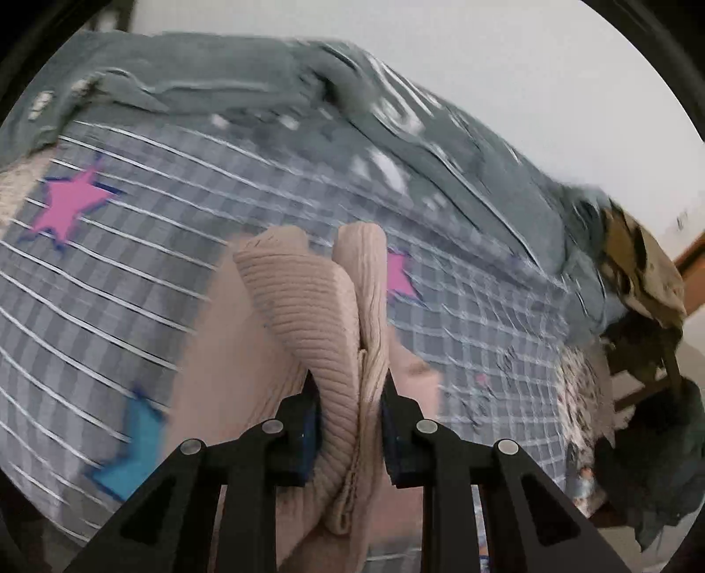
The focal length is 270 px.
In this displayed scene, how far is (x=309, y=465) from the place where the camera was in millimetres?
77

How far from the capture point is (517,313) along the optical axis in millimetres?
464

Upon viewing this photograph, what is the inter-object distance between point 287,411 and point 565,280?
1.989 feet

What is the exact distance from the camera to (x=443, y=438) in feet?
0.24

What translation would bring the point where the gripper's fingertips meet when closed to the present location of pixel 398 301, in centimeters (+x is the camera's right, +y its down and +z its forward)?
(6.7, -4.2, 22.4)

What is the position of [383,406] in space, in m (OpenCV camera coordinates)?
(0.014, 0.038, 0.098)

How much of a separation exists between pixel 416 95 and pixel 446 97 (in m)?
0.24

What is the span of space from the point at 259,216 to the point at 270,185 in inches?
2.58

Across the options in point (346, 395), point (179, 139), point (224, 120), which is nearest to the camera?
point (346, 395)

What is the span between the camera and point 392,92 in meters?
0.38

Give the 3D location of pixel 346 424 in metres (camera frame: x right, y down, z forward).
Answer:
(-0.001, 0.045, 0.097)

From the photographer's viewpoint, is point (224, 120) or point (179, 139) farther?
point (224, 120)

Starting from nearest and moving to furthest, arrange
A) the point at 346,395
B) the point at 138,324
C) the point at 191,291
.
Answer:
the point at 346,395
the point at 138,324
the point at 191,291

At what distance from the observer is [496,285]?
46.2 centimetres

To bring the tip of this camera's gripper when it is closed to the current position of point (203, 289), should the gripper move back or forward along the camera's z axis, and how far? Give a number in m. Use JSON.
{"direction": "forward", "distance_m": 0.120}

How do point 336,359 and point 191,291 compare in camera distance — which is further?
point 191,291

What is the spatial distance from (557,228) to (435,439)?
0.61m

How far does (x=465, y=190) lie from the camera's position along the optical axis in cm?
39.3

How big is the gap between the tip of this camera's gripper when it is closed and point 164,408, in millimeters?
171

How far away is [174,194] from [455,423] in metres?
0.46

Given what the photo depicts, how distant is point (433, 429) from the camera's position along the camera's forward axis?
0.08 metres

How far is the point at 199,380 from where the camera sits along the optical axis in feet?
0.63

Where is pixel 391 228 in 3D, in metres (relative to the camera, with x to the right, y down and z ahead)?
(0.067, -0.121, 0.403)

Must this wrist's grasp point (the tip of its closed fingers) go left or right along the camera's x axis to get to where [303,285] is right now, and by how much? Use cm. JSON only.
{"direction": "left", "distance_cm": 1.9}

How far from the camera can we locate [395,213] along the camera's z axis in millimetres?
389

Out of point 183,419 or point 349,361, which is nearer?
point 349,361

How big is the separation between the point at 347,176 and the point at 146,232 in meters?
0.28
